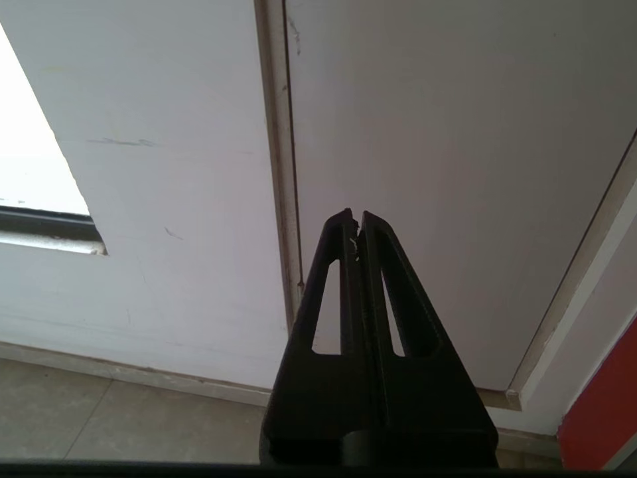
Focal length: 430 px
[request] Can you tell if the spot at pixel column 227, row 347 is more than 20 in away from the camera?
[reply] Yes
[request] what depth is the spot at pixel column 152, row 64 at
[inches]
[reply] 25.0 in
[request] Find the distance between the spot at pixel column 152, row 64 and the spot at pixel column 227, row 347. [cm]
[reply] 69.1 cm
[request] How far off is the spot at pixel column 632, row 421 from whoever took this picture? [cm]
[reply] 71.4 cm
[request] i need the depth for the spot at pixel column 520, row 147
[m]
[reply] 0.635 m
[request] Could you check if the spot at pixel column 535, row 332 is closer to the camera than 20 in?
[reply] No
